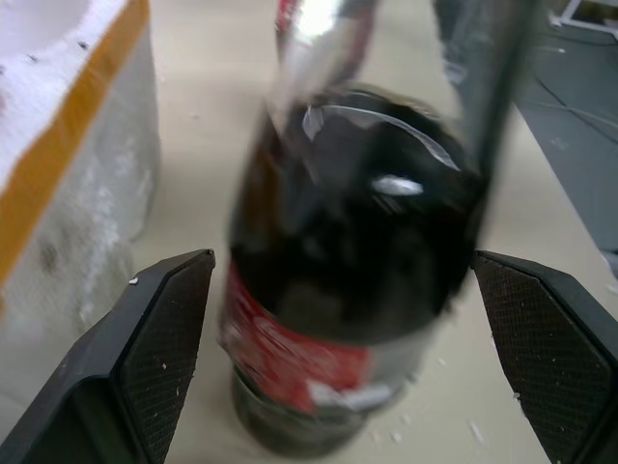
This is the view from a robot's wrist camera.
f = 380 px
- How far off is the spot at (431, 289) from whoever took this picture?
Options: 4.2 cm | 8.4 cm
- 8.4 cm
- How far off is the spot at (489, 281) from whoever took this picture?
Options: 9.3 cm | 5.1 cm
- 9.3 cm
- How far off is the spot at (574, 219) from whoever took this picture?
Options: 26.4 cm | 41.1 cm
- 26.4 cm
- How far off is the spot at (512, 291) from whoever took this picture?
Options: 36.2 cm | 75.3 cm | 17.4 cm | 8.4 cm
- 8.4 cm
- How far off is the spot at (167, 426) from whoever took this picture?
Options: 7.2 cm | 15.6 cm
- 7.2 cm
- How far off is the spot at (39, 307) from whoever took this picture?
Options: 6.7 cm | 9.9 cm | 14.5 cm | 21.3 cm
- 9.9 cm
